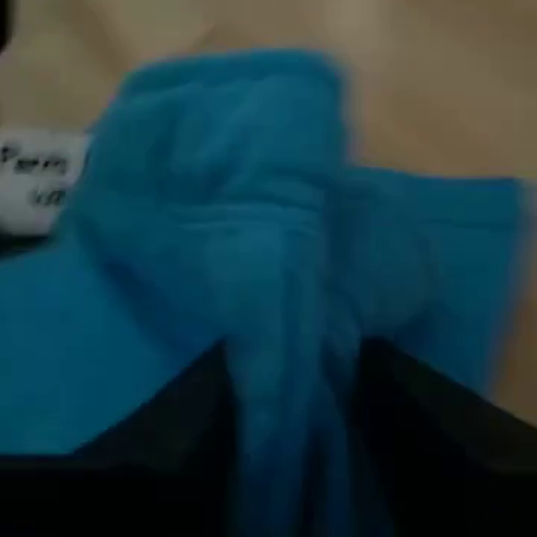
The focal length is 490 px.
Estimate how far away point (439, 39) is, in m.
0.200
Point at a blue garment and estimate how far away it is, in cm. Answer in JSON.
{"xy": [288, 252], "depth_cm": 11.0}
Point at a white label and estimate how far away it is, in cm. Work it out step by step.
Location: (36, 157)
Opposite edges: (30, 234), (40, 130)
Apparent size = sqrt((40 - 30)**2 + (234 - 130)**2) = 104 px
Actual size ~ 3.6 cm
Distance from the camera = focal length * actual size / apparent size = 490 * 3.6 / 104 = 17.0 cm
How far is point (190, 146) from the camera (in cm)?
13.5
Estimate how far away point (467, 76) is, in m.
0.184
